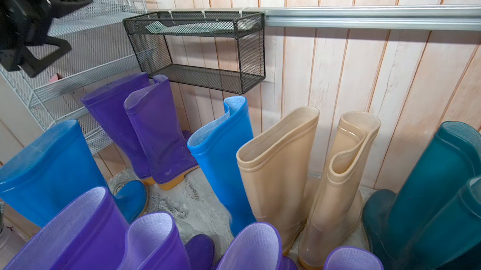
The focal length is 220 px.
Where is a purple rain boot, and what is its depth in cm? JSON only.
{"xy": [149, 104], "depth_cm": 48.7}
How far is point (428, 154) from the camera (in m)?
0.32
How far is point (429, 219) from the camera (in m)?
0.30
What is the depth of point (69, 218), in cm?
23.0
